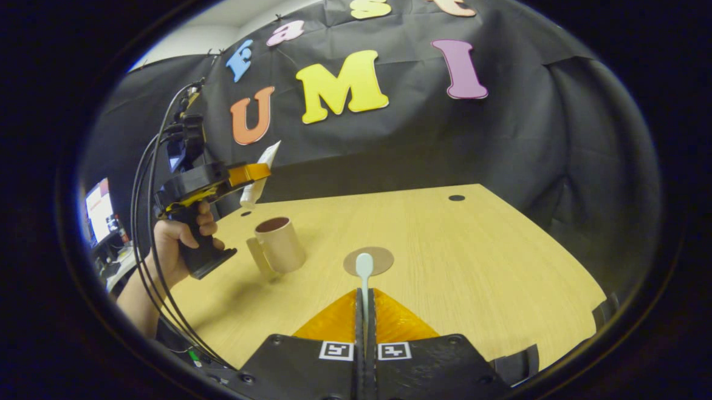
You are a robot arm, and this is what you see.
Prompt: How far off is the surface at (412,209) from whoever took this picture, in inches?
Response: 20.8 in

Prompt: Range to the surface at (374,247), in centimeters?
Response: 36.5 cm

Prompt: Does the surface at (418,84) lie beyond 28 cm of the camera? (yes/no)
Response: yes

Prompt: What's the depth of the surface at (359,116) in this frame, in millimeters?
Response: 668 mm

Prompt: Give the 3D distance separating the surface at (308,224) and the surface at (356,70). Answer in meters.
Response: 0.680 m

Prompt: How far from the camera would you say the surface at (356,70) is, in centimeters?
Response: 61.1 cm

